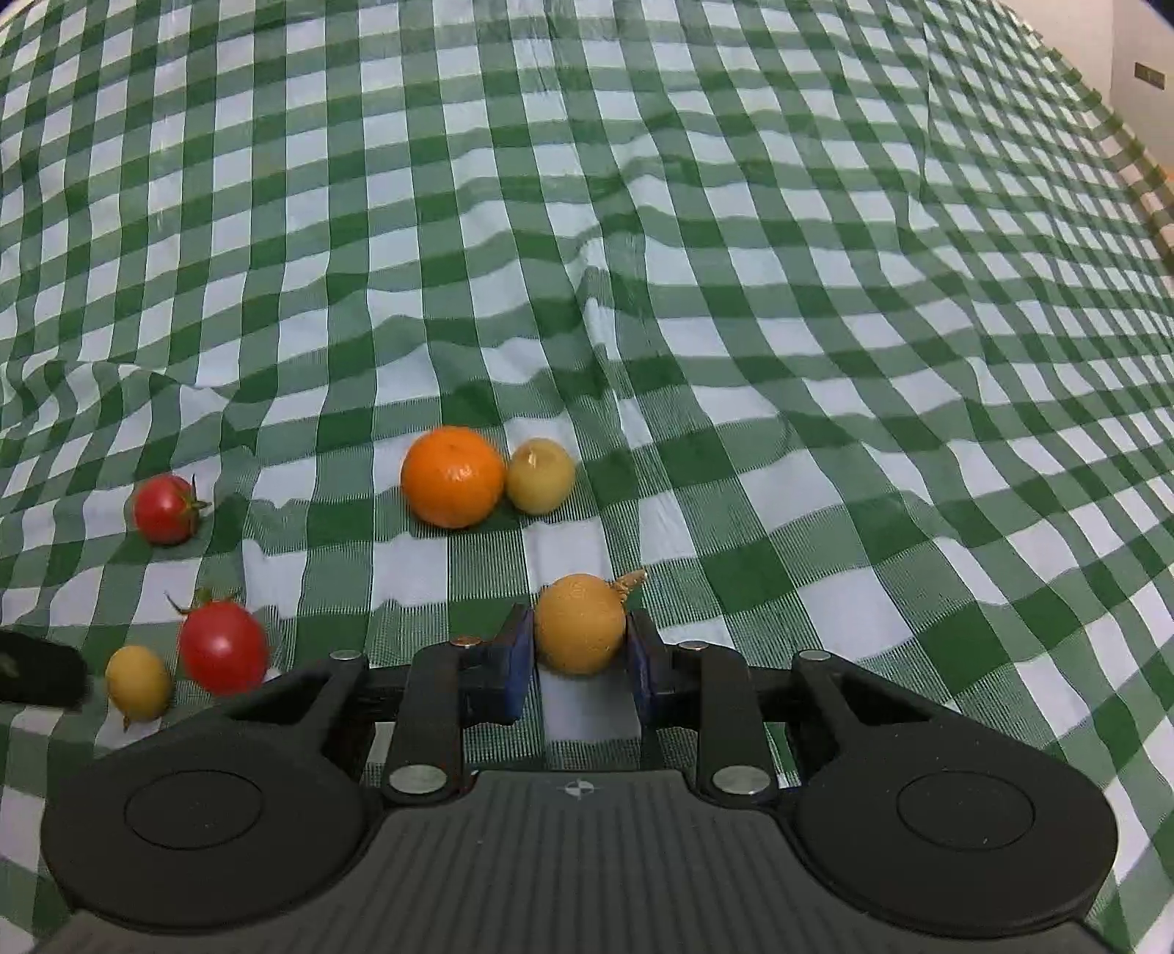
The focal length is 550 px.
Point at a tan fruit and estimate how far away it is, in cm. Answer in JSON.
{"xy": [540, 481], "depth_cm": 19.6}
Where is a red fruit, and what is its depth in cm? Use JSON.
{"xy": [169, 508], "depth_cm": 18.3}
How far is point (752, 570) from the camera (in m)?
0.178
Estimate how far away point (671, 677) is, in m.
0.099
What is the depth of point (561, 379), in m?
0.252
